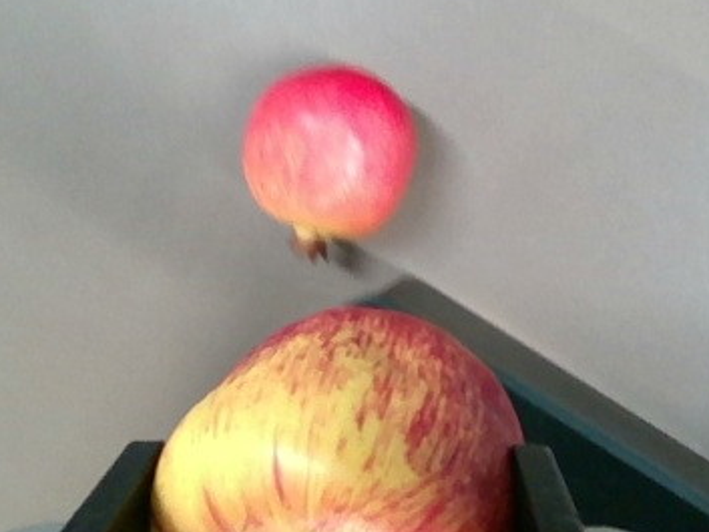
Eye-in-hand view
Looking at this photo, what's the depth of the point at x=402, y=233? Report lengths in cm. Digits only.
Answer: 38.8
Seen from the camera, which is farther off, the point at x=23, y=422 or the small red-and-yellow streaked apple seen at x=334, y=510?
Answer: point at x=23, y=422
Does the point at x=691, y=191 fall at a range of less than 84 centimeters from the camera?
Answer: yes
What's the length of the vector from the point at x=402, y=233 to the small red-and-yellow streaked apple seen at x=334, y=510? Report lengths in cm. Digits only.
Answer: 27.3
